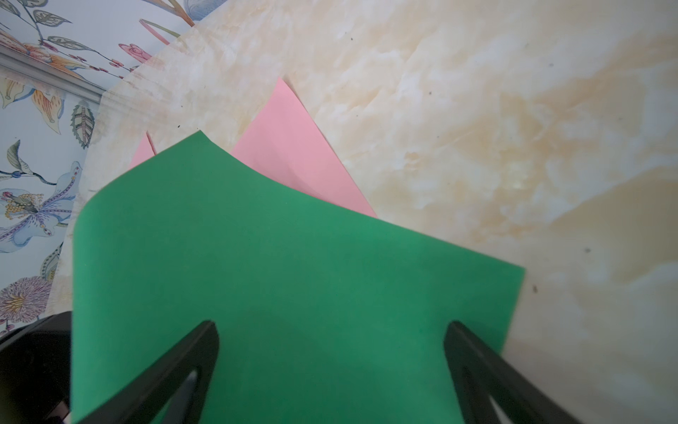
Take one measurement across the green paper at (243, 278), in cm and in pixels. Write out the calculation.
Real size ≈ 18.8 cm
Opposite edges: (74, 276), (520, 282)
Size in the image = √((520 − 74)² + (282 − 276)²) = 446 px
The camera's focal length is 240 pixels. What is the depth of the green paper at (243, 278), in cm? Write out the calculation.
Distance from the camera = focal length × real size ÷ size in the image = 240 × 18.8 ÷ 446 = 10.1 cm
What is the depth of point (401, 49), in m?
0.133
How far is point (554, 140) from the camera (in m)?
0.090
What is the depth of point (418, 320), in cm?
9.9
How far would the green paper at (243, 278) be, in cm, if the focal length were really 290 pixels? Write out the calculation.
Distance from the camera = focal length × real size ÷ size in the image = 290 × 18.8 ÷ 446 = 12.2 cm
